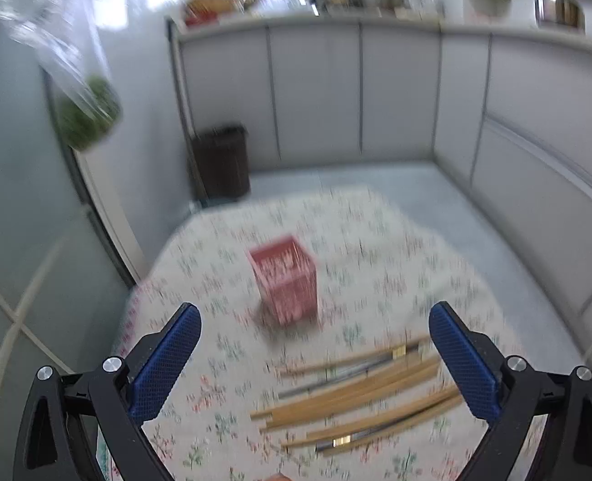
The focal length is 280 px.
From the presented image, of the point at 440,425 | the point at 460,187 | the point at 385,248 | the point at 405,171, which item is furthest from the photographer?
the point at 405,171

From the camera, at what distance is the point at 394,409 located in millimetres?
282

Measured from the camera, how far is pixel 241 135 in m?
1.06

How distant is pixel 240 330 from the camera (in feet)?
1.32

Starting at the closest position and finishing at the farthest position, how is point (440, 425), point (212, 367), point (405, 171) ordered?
point (440, 425)
point (212, 367)
point (405, 171)

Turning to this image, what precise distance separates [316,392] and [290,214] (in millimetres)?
386

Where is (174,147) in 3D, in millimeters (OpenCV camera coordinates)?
(-493, -365, 1009)

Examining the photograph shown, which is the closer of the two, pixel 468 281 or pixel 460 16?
pixel 468 281

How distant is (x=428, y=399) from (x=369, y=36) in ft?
4.24

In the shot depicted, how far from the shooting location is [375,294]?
0.43 meters

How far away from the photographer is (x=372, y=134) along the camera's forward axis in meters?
1.27

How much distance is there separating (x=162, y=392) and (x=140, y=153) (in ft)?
2.83

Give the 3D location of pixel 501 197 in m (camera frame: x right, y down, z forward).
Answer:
(0.746, -0.151, 0.810)

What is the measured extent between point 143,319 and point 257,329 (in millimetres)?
209

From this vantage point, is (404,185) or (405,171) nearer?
(404,185)

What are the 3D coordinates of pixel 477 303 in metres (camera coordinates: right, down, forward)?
(0.291, 0.107, 0.378)

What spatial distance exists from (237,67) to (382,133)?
29.96 inches

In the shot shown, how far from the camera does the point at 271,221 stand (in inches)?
23.50

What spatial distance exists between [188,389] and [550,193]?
3.209 feet

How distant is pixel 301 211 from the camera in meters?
0.61

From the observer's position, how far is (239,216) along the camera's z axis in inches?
24.46

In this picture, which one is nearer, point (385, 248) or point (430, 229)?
point (385, 248)

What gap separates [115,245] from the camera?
0.46 m
